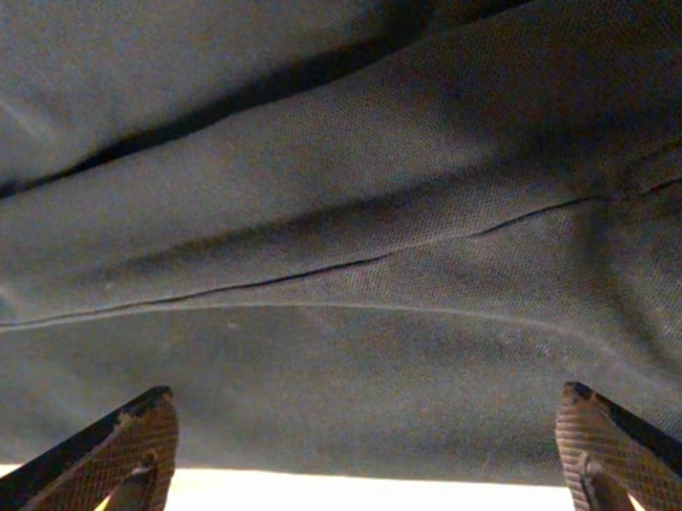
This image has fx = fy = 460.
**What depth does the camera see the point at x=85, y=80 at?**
approx. 6.3 inches

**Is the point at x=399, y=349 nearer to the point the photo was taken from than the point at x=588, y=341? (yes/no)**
no

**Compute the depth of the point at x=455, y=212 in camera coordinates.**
approx. 5.3 inches

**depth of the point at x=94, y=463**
approx. 2.7 inches

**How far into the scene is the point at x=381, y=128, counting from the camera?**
approx. 5.3 inches

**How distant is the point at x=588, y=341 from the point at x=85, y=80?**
approx. 7.3 inches

